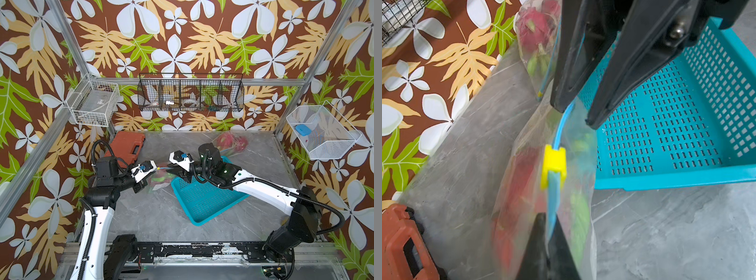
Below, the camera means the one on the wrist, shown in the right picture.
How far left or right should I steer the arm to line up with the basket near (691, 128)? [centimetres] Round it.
26 centimetres right to line up with the basket near (691, 128).
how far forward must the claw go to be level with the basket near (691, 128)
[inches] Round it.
I'd say 10 inches.
